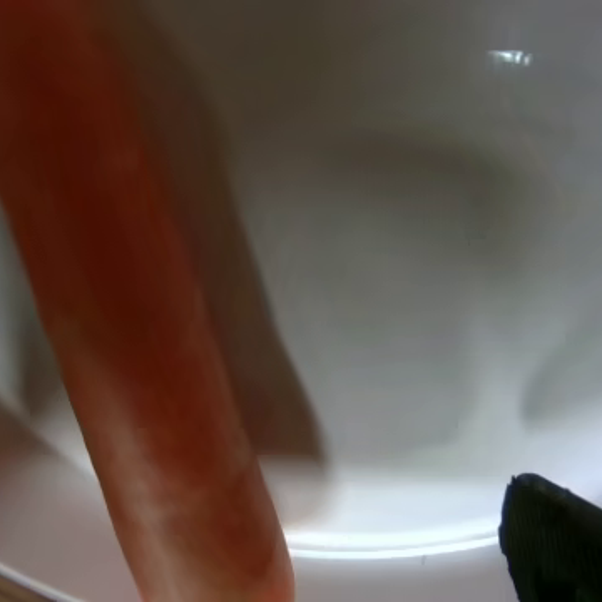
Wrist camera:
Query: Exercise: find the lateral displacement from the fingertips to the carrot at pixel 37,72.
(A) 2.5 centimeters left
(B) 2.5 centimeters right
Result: (A)
